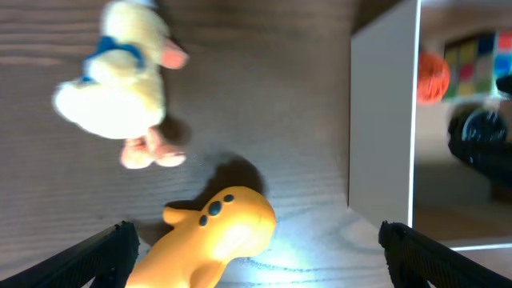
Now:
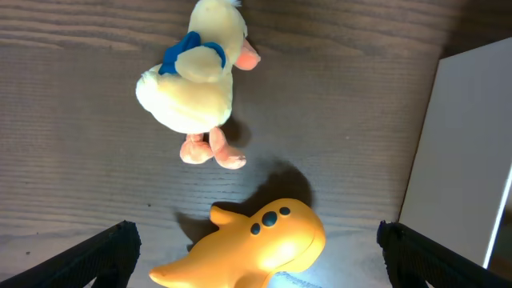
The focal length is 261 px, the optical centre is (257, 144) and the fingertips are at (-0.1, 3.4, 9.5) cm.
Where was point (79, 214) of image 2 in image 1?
[28, 240]
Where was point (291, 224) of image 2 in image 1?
[236, 209]
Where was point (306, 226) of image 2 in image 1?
[250, 208]
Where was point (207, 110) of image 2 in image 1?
[135, 111]
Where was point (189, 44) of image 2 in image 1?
[102, 49]
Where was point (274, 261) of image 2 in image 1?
[224, 248]
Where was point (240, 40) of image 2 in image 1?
[158, 39]
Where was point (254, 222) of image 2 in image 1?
[201, 214]
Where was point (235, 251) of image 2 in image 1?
[185, 246]
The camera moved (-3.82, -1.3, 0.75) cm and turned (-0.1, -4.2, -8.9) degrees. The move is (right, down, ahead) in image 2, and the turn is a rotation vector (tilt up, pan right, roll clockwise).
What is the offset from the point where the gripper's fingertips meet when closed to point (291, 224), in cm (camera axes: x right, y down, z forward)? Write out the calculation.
In image 1: (236, 209)
Lens distortion: small
Without the rotation = (236, 209) rotated by (0.1, 4.2, 8.9) degrees = (245, 206)
Disparity in x = 245 - 291 = -46 px
Pixels from centre = 245 - 257 = -12 px
Depth = (focal length * move right - pixels from centre * move ahead) / disparity = (261 * (-3.82) - (-12) * 0.75) / (-46) = (-997.02 - (-9)) / (-46) = -988.02 / (-46) = 21.5 cm
Right of the camera = (x - centre x) * depth / focal length = (291 - 257) * 21.5 / 261 = 2.8 cm
Down from the camera = (y - centre y) * depth / focal length = (224 - 144) * 21.5 / 261 = 6.6 cm
Offset = (right, down, depth) - fingertips = (2.8, 6.6, 21.5) - (-0.1, 3.4, 9.5) = (2.9, 3.2, 12.0) cm
Between the fingers? no
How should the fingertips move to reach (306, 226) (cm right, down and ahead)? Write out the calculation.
In image 1: (250, 208)
Lens distortion: small
Without the rotation = (250, 208) rotated by (0.1, 4.2, 8.9) degrees = (259, 207)
Disparity in x = 259 - 306 = -47 px
Pixels from centre = 259 - 257 = 2 px
Depth = (focal length * move right - pixels from centre * move ahead) / disparity = (261 * (-3.82) - 2 * 0.75) / (-47) = (-997.02 - 1.5) / (-47) = -998.52 / (-47) = 21.2 cm
Right of the camera = (x - centre x) * depth / focal length = (306 - 257) * 21.2 / 261 = 4.0 cm
Down from the camera = (y - centre y) * depth / focal length = (226 - 144) * 21.2 / 261 = 6.7 cm
Offset = (right, down, depth) - fingertips = (4.0, 6.7, 21.2) - (-0.1, 3.4, 9.5) = (4.1, 3.3, 11.7) cm
Between the fingers? no
